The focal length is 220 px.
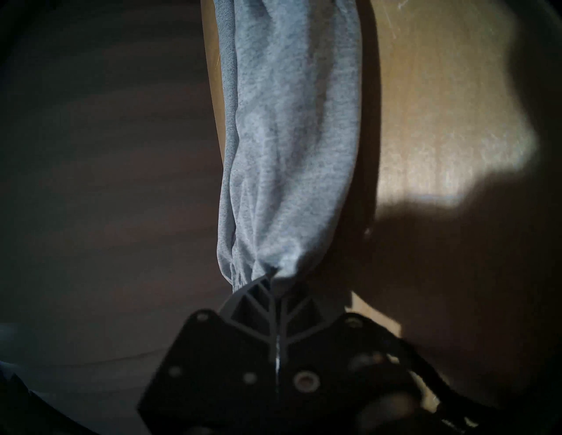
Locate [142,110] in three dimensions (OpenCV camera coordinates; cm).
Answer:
(-48.1, -37.5, 68.8)

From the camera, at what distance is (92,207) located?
666 millimetres

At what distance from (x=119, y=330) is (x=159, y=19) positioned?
1.238 m

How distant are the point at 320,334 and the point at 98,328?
1.051 m

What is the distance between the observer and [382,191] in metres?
0.079

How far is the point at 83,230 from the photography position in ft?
2.175

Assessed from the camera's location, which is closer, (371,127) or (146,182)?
(371,127)

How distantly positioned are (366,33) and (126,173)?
2.797ft

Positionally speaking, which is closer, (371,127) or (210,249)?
(371,127)

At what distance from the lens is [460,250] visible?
0.056 m

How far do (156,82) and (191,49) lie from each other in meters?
0.194

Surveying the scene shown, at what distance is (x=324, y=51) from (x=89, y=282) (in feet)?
3.275

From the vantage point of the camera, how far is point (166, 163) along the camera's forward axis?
0.747 metres

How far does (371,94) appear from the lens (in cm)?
7.1

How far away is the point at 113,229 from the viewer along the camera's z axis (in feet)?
2.313

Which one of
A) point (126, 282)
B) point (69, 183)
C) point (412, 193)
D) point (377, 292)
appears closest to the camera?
point (412, 193)

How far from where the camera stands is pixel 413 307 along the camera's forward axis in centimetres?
7.5

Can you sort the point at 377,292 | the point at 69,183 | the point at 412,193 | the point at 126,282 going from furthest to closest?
the point at 126,282, the point at 69,183, the point at 377,292, the point at 412,193

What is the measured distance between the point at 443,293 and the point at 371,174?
4.9 centimetres

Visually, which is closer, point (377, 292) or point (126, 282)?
point (377, 292)

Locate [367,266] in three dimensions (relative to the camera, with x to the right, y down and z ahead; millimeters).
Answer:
(41, 23, 94)

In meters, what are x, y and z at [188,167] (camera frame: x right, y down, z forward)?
(-0.334, -0.181, 0.779)

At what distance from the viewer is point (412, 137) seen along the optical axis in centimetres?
6.3
